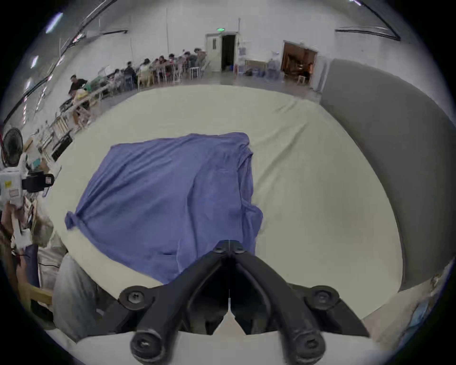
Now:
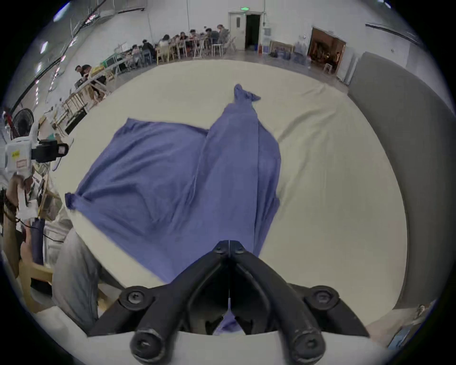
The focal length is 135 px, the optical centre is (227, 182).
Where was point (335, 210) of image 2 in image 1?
[319, 211]
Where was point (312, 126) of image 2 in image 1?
[288, 138]
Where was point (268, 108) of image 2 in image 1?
[246, 126]
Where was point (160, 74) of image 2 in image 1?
[142, 100]
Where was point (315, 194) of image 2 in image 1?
[297, 199]
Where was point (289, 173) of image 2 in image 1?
[270, 184]
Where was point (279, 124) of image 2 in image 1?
[257, 140]
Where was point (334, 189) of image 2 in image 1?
[315, 192]
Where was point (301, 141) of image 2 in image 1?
[278, 153]
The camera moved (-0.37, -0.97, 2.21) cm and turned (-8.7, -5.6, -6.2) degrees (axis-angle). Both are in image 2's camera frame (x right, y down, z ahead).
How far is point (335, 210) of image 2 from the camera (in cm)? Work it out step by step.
In image 1: (319, 211)
Lens distortion: too large to triangulate
Depth: about 23.5 cm
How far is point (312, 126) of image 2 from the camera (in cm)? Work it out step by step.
In image 1: (288, 138)
Lens distortion: too large to triangulate
Depth: about 37.9 cm
